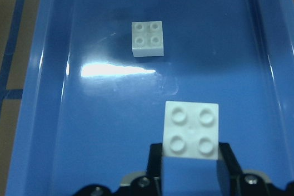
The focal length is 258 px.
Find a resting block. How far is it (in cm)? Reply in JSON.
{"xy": [148, 38], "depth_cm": 26.0}
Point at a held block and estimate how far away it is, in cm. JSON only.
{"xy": [191, 130], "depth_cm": 14.7}
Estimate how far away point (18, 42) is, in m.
0.28
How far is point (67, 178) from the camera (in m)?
0.23
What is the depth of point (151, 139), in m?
0.24
